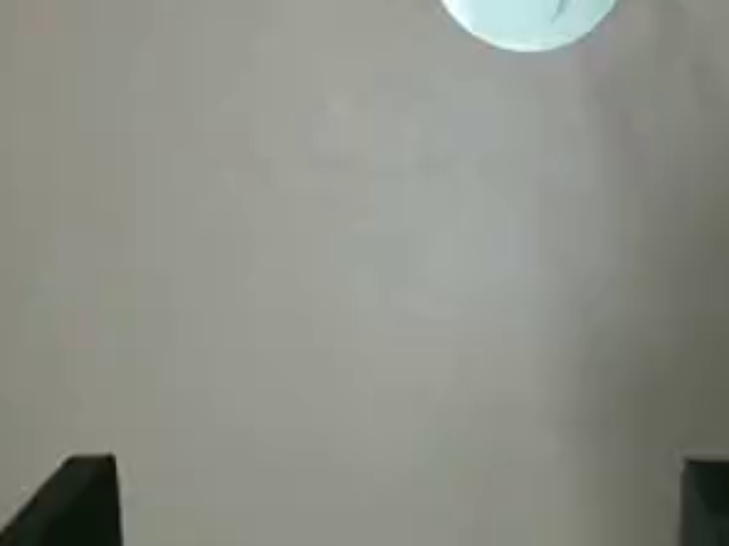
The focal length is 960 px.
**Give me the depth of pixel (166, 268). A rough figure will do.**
24 in.

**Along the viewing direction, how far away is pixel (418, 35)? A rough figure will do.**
20 in.

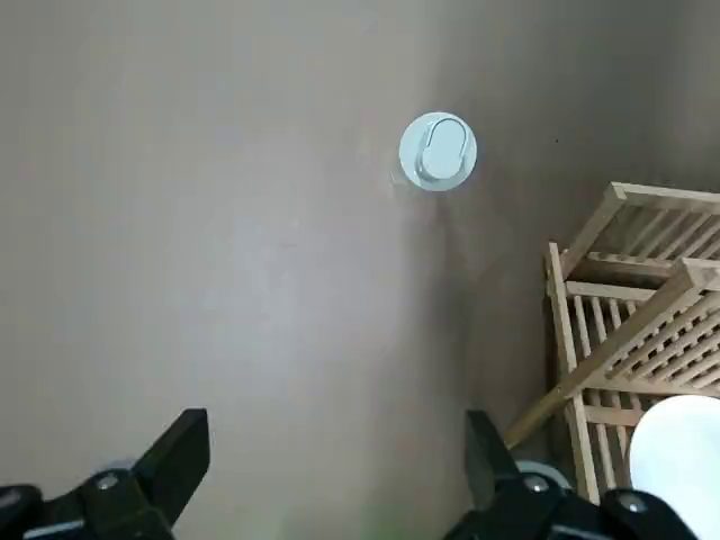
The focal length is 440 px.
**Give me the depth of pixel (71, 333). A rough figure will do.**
24 in.

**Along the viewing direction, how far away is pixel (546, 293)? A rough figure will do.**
23 in.

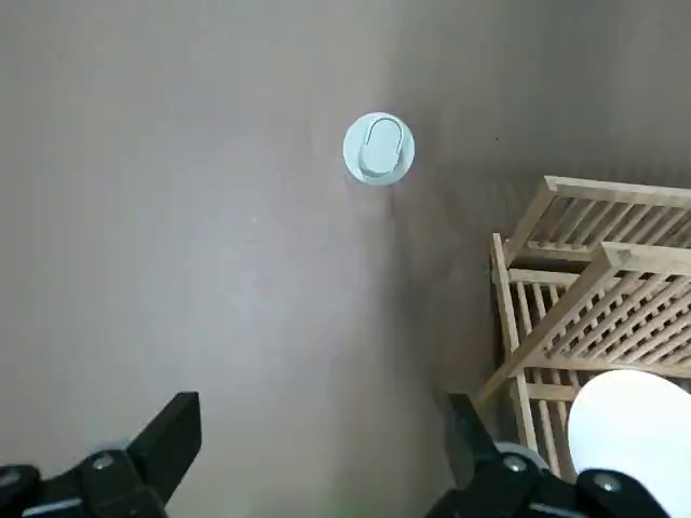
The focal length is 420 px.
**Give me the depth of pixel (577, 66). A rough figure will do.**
22 in.

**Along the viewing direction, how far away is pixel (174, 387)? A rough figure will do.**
24 in.

